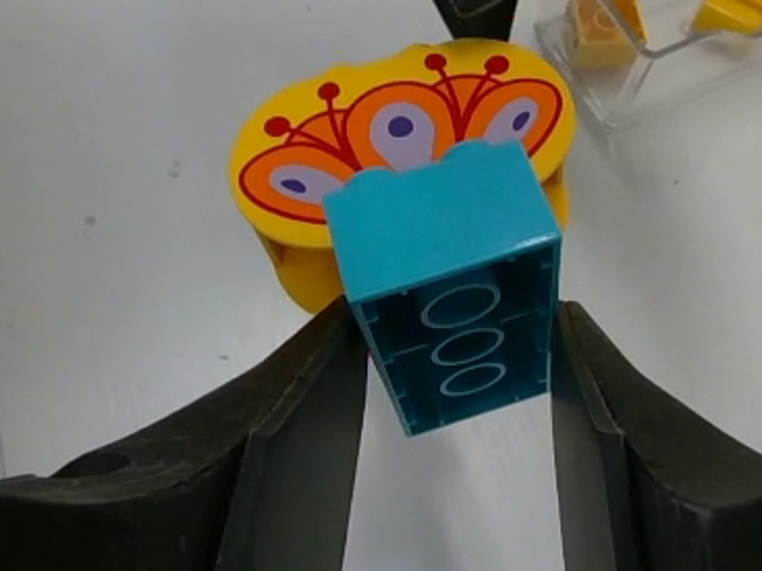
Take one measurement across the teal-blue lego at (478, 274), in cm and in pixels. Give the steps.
Physical size ≈ 3.1 cm
Edges: (355, 315), (558, 249)
Apparent size = √((558 - 355)² + (315 - 249)²) = 213 px
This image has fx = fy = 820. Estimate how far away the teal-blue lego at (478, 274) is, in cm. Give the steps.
Depth = focal length · physical size / apparent size = 820 · 3.1 / 213 = 11.9 cm
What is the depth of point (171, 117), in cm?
36.5
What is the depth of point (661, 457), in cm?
7.8
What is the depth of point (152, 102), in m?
0.367
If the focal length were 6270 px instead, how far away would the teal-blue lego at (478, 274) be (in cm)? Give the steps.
Depth = focal length · physical size / apparent size = 6270 · 3.1 / 213 = 91.3 cm
